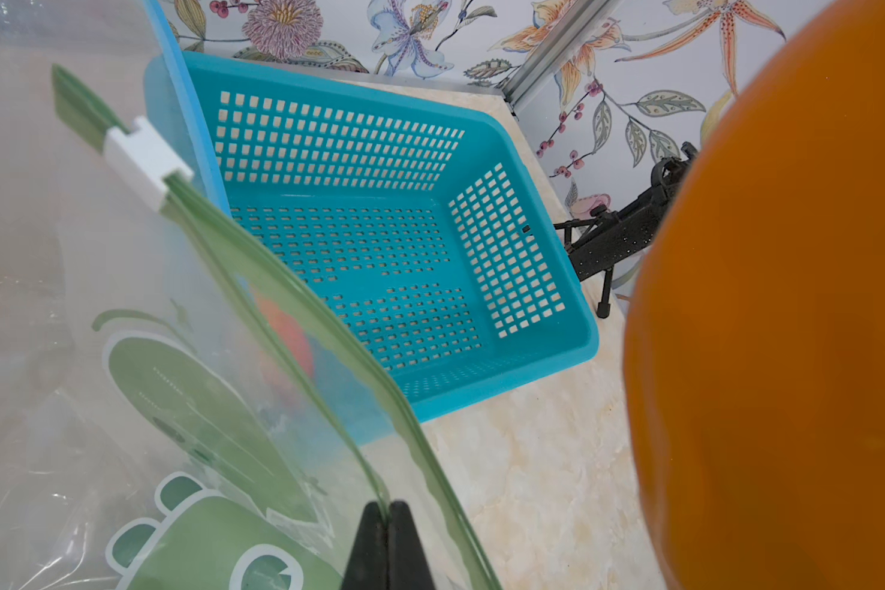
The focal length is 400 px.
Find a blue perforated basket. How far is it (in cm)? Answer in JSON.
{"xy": [379, 186], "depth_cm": 43.4}
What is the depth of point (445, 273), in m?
0.457
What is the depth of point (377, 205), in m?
0.444
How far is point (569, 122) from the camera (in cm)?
70.9
